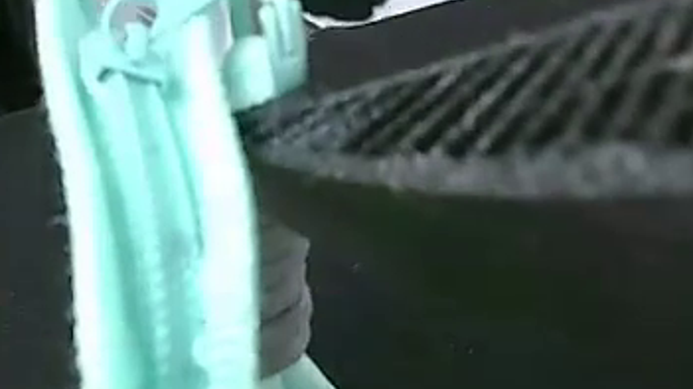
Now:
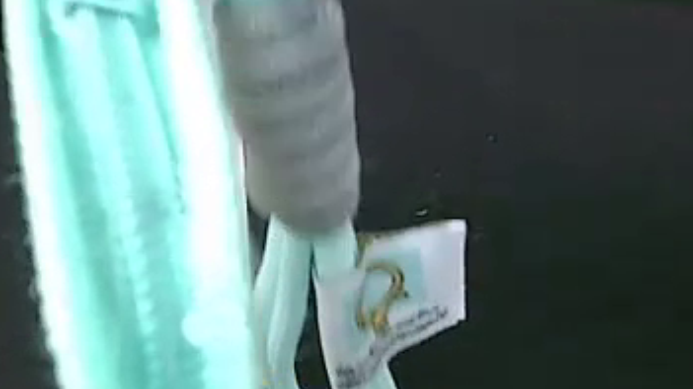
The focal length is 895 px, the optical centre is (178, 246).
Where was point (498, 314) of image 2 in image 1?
[505, 364]
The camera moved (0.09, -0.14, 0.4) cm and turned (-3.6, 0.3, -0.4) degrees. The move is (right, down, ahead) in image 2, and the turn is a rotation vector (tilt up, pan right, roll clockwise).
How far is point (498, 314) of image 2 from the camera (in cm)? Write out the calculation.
Same point in image 1: (505, 364)
Lens distortion: small
With the camera's turn undone = (505, 364) rotated by (3.6, -0.3, 0.4) degrees = (497, 309)
Disparity in y = 309 - 314 = -5 px, too small to triangulate
Depth ≈ 31.2 cm
